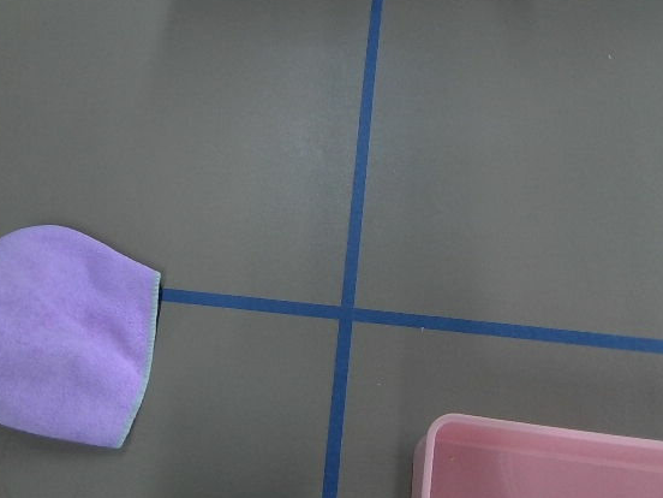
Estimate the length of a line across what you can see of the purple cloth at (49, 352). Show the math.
Physical span ≈ 14.4 cm
Edge pixels: (28, 430), (83, 235)
Span in pixels = √((83 − 28)² + (430 − 235)²) = 203 px
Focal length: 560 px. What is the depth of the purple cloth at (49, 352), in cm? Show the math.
Distance = focal length × physical span ÷ span in pixels = 560 × 14.4 ÷ 203 = 39.7 cm
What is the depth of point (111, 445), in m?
0.383
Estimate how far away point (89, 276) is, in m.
0.419
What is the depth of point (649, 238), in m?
0.434
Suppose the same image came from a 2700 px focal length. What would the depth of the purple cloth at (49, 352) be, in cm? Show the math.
Distance = focal length × physical span ÷ span in pixels = 2700 × 14.4 ÷ 203 = 191.5 cm
